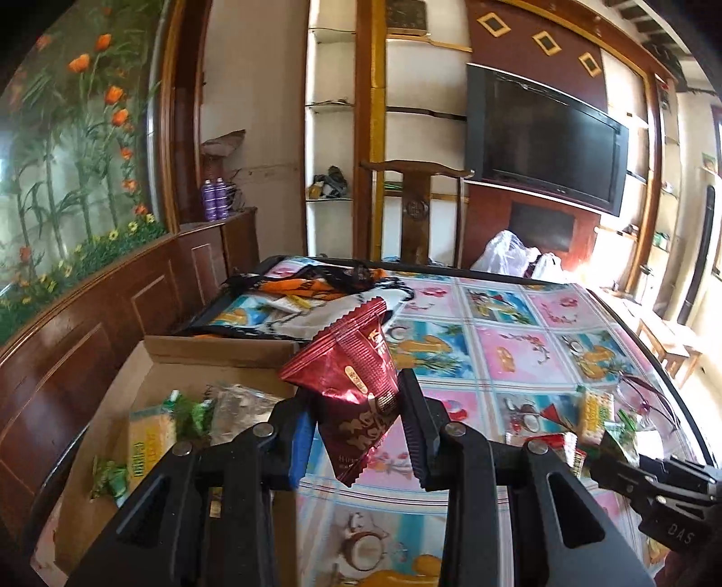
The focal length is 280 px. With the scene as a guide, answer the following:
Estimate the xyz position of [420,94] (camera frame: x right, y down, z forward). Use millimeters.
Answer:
(329, -1121, 1151)

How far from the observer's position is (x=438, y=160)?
1.32 meters

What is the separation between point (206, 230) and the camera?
118.6 centimetres

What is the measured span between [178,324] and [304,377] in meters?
1.34

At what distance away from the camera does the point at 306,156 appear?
122.2 cm

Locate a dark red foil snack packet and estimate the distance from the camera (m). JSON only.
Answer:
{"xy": [352, 384], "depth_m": 0.094}

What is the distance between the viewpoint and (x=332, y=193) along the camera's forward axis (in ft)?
4.45

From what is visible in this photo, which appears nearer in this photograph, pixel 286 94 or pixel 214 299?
pixel 214 299

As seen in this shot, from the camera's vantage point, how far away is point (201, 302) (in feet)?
4.26

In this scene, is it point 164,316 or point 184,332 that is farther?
point 164,316

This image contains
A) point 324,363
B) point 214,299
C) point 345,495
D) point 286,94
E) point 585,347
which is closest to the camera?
point 324,363

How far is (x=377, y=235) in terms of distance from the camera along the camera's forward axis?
1476mm

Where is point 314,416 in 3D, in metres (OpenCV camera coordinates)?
(-0.016, 0.040, 0.093)

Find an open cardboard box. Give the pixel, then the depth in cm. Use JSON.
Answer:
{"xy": [135, 388], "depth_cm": 23.1}

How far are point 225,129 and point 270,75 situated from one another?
1.428 feet

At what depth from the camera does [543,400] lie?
0.26 metres

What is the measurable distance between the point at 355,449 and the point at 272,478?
39 mm

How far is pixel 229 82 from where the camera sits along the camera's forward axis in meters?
1.16

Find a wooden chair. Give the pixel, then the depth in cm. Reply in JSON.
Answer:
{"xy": [415, 208], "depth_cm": 103.3}

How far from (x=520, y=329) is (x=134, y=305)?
1238 mm
